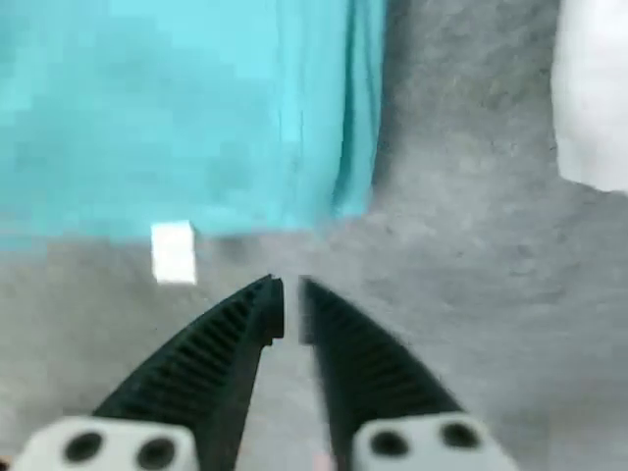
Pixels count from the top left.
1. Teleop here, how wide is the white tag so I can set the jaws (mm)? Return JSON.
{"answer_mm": 18}
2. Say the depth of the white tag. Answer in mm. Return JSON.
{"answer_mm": 183}
